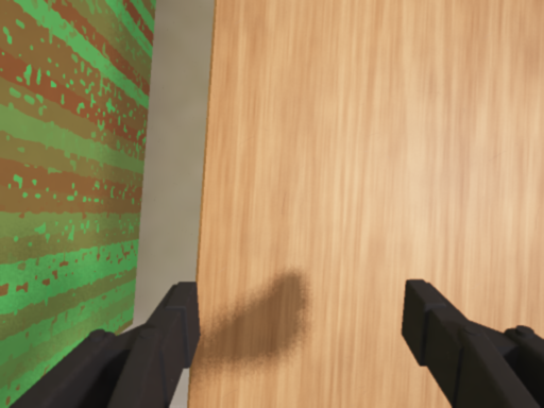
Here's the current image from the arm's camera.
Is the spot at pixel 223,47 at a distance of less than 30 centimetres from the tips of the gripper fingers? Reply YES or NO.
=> YES
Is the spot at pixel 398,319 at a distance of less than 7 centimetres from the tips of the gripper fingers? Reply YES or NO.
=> NO
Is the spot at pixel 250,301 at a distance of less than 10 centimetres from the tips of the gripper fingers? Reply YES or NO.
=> YES
